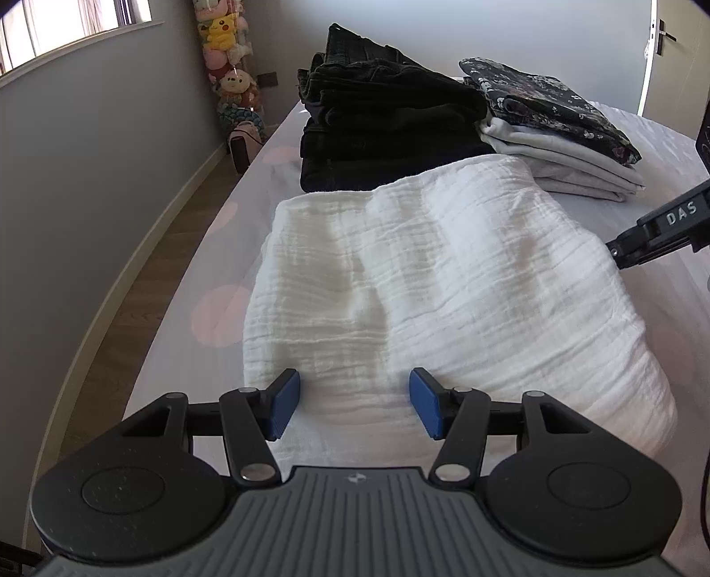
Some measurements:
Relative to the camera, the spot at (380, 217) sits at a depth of 22 centimetres.
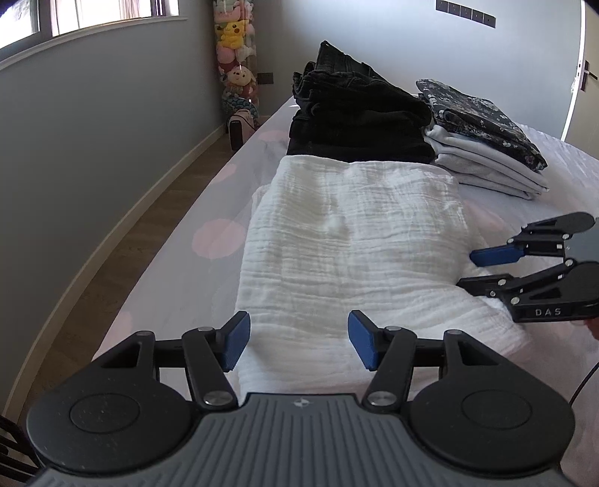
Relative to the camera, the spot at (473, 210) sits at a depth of 39 centimetres.
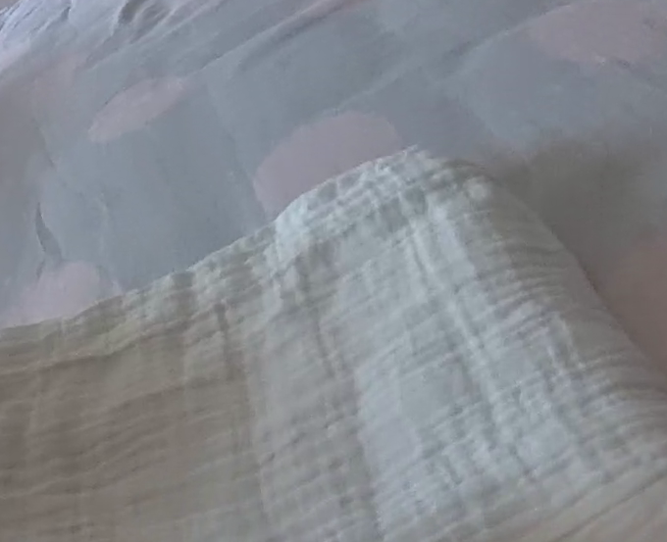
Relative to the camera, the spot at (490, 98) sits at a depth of 32 centimetres.
